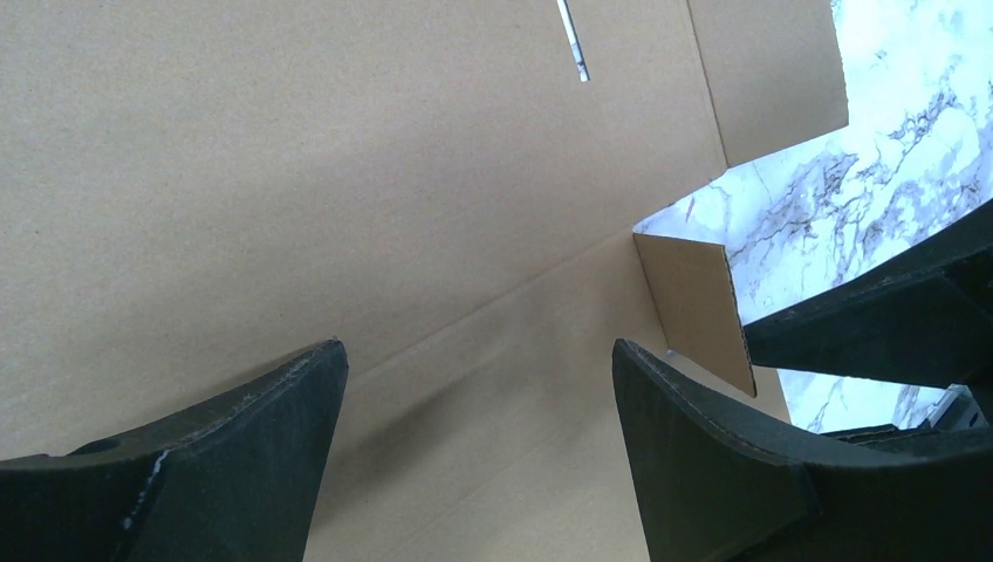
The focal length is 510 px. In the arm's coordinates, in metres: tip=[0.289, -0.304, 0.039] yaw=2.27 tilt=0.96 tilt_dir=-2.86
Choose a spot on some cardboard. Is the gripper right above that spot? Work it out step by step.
Cardboard: pixel (312, 170)
Going straight down, the gripper lands at: (441, 341)
Gap right in the image ≈ -0.041 m
Gap up in the image ≈ 0.053 m
Image right, in the arm's axes = (cos(yaw), sin(yaw)) = (cos(2.27), sin(2.27)) = (-0.644, 0.765)
Image up, in the arm's axes = (-sin(yaw), cos(yaw)) = (-0.765, -0.644)
Move = gap right × image right + gap up × image up = -0.041 × (-0.644, 0.765) + 0.053 × (-0.765, -0.644) = (-0.014, -0.065) m
Goal = tip + move = (0.289, -0.304) + (-0.014, -0.065) = (0.275, -0.369) m
Length of the move = √((-0.014)² + (-0.065)²) = 0.066 m
Lined up (within 0.02 m)? 0.066 ≥ 0.02, so no
